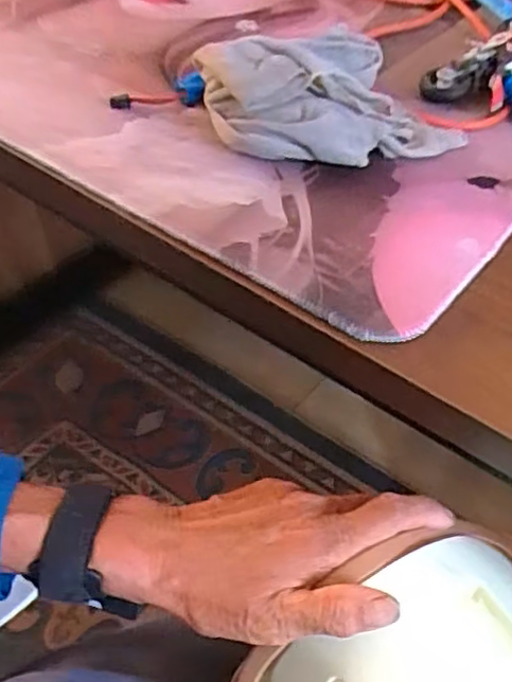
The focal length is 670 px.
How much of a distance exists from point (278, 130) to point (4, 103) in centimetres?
18.7

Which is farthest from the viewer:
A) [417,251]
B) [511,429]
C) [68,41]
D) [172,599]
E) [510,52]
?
[68,41]

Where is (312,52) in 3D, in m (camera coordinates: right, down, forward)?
(0.036, -0.173, 0.440)

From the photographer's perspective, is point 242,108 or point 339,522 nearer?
point 339,522

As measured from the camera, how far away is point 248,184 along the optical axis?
416mm

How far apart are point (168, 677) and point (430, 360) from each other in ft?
0.902

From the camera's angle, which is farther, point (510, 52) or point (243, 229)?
point (510, 52)

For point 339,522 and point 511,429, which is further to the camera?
point 339,522

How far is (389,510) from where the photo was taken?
34.1 cm

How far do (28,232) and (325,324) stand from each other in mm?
1160

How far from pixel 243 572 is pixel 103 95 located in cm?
32.8

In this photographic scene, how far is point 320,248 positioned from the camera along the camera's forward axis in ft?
1.221

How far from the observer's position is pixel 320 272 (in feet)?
1.183

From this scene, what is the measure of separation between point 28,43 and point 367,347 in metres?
0.363

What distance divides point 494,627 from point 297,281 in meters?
0.213

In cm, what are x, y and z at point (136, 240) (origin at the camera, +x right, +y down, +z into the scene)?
(-6.9, -5.6, 41.3)

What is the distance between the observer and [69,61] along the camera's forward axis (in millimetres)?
511

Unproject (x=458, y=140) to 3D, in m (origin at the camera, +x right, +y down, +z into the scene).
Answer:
(0.131, -0.127, 0.444)

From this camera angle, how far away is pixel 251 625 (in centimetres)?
31.4

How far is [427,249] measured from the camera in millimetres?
371

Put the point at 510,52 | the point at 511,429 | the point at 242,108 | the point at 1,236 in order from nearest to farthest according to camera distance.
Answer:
1. the point at 511,429
2. the point at 242,108
3. the point at 510,52
4. the point at 1,236

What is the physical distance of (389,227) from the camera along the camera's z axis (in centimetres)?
38.9

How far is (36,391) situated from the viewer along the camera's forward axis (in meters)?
1.303
